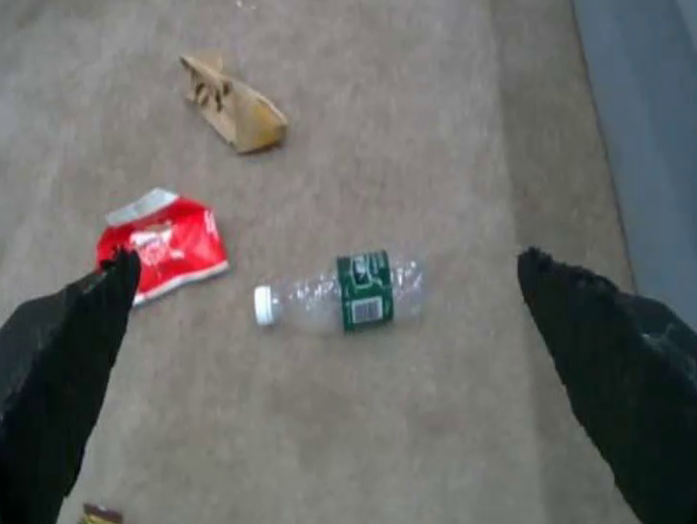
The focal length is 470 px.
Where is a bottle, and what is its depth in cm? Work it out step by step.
Position in the image: (373, 289)
Endpoints: (256, 311), (424, 280)
Size in pixels = √((424 - 256)² + (311 - 280)²) = 171 px
Physical size ≈ 17.8 cm
Distance = focal length · physical size / size in pixels = 470 · 17.8 / 171 = 48.9 cm
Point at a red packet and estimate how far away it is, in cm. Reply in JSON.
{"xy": [172, 232], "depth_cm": 55.4}
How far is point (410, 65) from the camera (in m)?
0.703
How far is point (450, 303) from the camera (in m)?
0.516
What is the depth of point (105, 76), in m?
0.775
